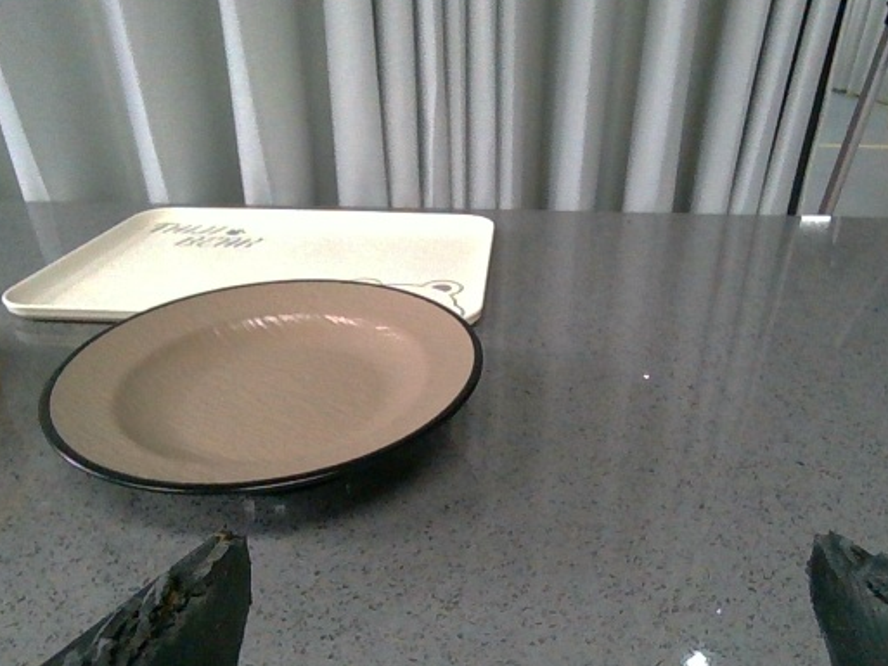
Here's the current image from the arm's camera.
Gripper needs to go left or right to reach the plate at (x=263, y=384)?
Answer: Left.
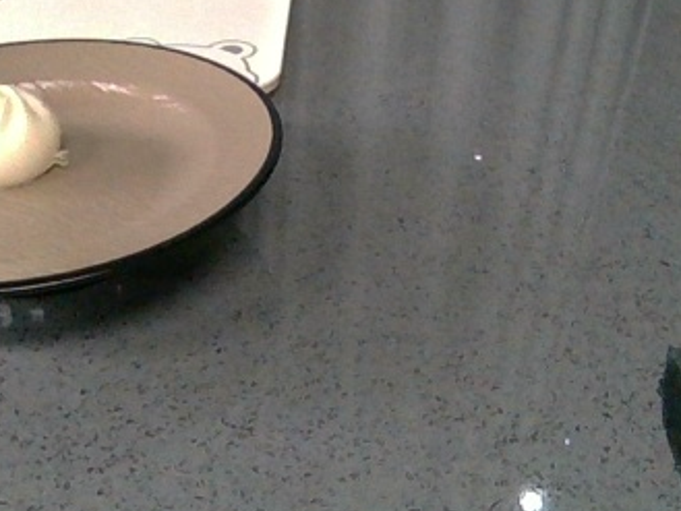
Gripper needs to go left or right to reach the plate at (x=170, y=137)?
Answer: Left.
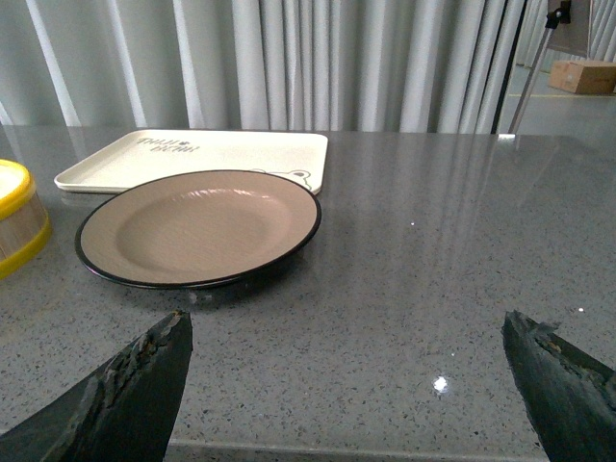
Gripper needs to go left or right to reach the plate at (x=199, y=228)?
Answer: Left.
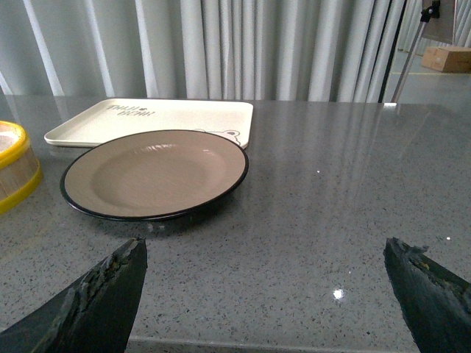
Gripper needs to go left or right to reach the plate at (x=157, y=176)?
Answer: Left.
